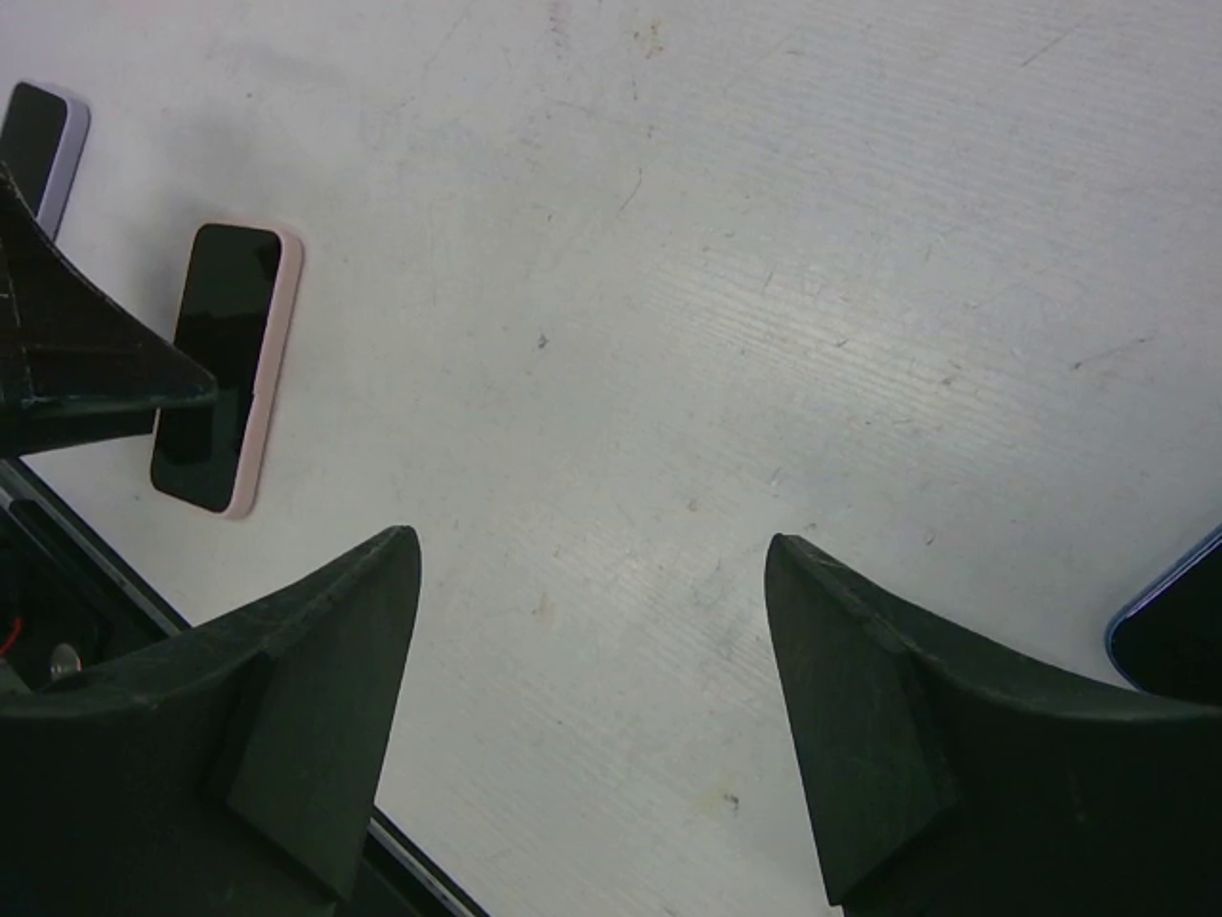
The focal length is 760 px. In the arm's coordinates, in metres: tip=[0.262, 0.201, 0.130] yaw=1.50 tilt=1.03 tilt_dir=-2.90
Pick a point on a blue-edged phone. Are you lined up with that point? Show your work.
Blue-edged phone: at (1173, 640)
Spot straight below the gripper: (761, 537)
Offset right in the picture: about 0.117 m
Offset up in the picture: about -0.027 m
Picture right, in the arm's axes = (cos(yaw), sin(yaw)) = (cos(1.50), sin(1.50)) = (0.071, 0.997)
Picture up, in the arm's axes = (-sin(yaw), cos(yaw)) = (-0.997, 0.071)
Move = offset right * picture right + offset up * picture up = 0.117 * (0.071, 0.997) + (-0.027) * (-0.997, 0.071) = (0.035, 0.115) m
New position = tip + move = (0.262, 0.201) + (0.035, 0.115) = (0.297, 0.316) m
Length of the move = sqrt(0.035^2 + 0.115^2) = 0.120 m
Lined up (within 0.02 m)? 0.120 >= 0.02, so no
